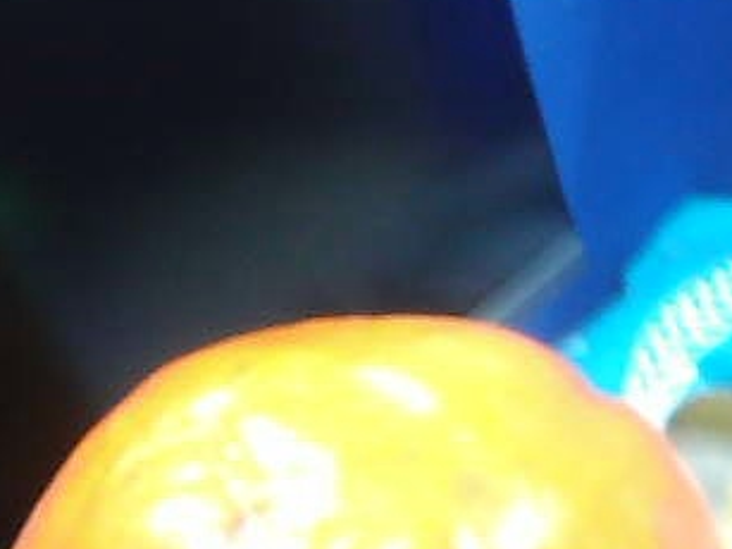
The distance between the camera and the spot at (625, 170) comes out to 71cm.
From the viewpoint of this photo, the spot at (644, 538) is 9cm away.
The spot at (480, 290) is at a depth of 47cm.
